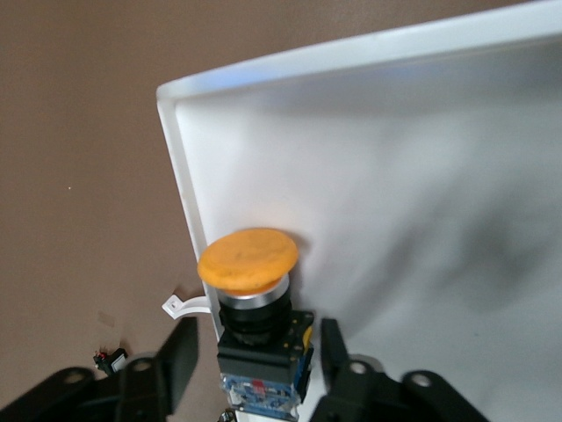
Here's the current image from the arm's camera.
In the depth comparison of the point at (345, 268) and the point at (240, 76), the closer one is the point at (240, 76).
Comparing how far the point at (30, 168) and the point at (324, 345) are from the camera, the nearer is the point at (324, 345).
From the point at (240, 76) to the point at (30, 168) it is forty-eight centimetres.
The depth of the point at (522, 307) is fourteen centimetres.
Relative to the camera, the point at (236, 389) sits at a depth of sixteen centimetres.
